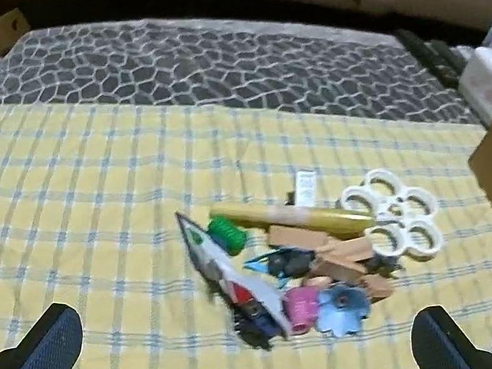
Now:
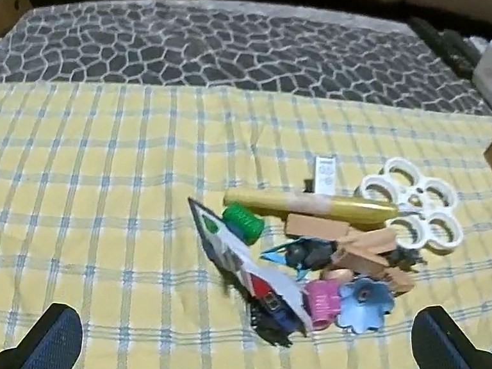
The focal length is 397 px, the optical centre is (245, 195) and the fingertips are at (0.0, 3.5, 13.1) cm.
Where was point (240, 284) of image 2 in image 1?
[223, 292]
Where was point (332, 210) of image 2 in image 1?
[312, 221]
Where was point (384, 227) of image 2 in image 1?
[362, 236]
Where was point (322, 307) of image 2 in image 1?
[301, 313]
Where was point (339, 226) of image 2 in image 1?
[318, 236]
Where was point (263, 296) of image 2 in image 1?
[245, 303]
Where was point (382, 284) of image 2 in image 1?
[358, 290]
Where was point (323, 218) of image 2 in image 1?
[303, 228]
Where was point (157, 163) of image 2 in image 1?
[147, 180]
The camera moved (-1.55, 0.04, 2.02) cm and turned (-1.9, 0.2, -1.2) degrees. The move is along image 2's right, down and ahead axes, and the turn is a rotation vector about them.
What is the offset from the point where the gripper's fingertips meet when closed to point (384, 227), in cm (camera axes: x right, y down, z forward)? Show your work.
In image 1: (362, 236)
Lens distortion: small
Without the rotation = (362, 236) rotated by (1.9, -0.2, 1.2) degrees = (359, 225)
Parallax in x = 359 − 384 = -25 px
Pixels from centre = 359 − 245 = 114 px
Depth = (focal length × move right − pixels from centre × move ahead) / parallax = (397 × (-1.55) − 114 × 2.02) / (-25) = (-615.35 − 230.28) / (-25) = -845.63 / (-25) = 33.8 cm
Right of the camera ≈ 12.3 cm
Down from the camera ≈ 2.9 cm
From the fingertips = (right, down, depth) − fingertips = (12.3, 2.9, 33.8) − (0.0, 3.5, 13.1) = (12.3, -0.6, 20.7) cm
If I closed now, would that point be between the fingertips? no
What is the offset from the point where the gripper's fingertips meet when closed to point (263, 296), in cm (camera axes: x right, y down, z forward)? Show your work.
In image 1: (245, 303)
Lens distortion: too large to triangulate
Depth ≈ 26.7 cm
Right of the camera = (x − centre x) × depth / focal length = (263 − 245) × 26.7 / 397 = 1.2 cm
Down from the camera = (y − centre y) × depth / focal length = (296 − 195) × 26.7 / 397 = 6.8 cm
From the fingertips = (right, down, depth) − fingertips = (1.2, 6.8, 26.7) − (0.0, 3.5, 13.1) = (1.2, 3.3, 13.6) cm
If I closed now, would that point be between the fingertips? no
